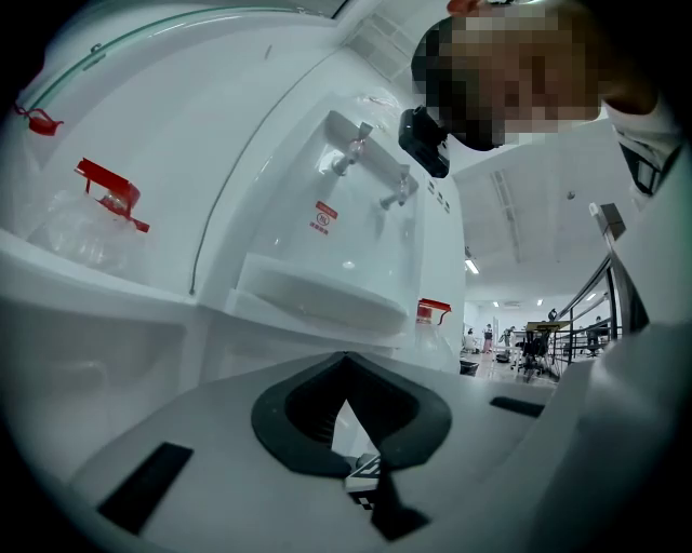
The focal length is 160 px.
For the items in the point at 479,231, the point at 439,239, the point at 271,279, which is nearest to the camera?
the point at 271,279

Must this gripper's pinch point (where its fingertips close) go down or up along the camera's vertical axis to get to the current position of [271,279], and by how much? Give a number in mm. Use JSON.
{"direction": "up", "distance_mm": 50}

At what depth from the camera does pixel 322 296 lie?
0.481ft

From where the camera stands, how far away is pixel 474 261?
182.44 inches

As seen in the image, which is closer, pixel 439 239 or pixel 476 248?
pixel 439 239

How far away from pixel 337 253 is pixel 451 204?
155.2 centimetres

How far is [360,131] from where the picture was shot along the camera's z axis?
20.7 cm

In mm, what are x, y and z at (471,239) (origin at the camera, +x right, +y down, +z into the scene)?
(3620, -1020, 3885)

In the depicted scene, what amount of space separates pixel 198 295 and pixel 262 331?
0.082 metres

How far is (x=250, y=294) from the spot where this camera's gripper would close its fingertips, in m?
0.099

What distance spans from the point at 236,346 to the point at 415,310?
0.269 meters

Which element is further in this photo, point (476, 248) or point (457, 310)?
point (476, 248)

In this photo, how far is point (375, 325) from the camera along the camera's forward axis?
0.624 feet

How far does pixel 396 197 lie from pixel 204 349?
1.168ft

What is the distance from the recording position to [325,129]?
0.223m

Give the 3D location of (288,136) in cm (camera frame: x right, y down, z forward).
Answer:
(-7.2, -18.0, 16.8)

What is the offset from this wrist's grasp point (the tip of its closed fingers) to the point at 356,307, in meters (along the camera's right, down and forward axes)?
(0.004, -0.021, 0.053)

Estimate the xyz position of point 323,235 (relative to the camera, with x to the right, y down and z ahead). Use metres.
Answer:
(-0.027, -0.053, 0.216)

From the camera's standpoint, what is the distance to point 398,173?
12.19 inches

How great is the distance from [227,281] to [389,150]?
35.8 centimetres

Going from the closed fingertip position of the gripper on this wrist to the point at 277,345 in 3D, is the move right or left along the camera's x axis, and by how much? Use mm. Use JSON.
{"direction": "left", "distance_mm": 88}

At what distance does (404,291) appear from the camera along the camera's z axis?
27.7 cm

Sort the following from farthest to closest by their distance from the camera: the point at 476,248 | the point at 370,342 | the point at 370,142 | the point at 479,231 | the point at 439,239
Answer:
the point at 476,248, the point at 479,231, the point at 439,239, the point at 370,142, the point at 370,342

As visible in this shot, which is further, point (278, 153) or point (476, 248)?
point (476, 248)

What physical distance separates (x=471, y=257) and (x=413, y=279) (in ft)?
19.318

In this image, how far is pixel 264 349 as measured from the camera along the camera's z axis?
170mm

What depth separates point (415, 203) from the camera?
322 millimetres
